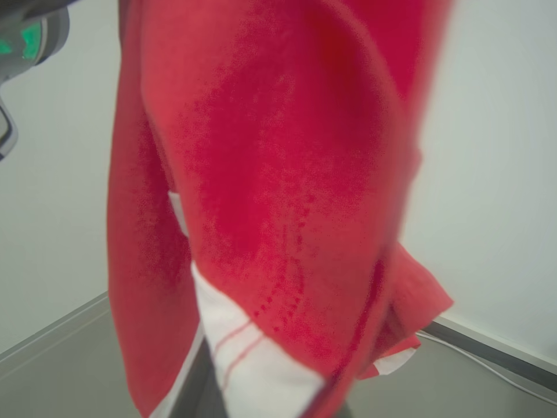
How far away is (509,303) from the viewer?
0.560 meters

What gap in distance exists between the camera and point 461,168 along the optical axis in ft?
1.740

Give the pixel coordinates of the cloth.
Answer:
(264, 173)

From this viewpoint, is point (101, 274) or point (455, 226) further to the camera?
point (101, 274)

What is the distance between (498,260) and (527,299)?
89mm

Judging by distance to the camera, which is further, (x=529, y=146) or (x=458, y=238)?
(x=458, y=238)

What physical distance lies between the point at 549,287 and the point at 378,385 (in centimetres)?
36.4

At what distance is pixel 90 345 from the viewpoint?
2.167 feet

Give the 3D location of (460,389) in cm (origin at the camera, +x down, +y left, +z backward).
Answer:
(37.7, -38.2, -59.1)

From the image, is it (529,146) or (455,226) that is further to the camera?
(455,226)

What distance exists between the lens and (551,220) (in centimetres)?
47.7

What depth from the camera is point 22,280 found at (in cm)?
56.4

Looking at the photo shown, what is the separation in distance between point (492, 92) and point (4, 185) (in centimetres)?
85.1

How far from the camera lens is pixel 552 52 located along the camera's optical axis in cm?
40.9

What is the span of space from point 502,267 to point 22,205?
0.932 meters

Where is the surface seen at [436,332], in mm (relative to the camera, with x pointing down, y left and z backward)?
(293, -371, -681)

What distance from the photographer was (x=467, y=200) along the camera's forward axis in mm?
542

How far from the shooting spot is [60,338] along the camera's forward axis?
63.5cm
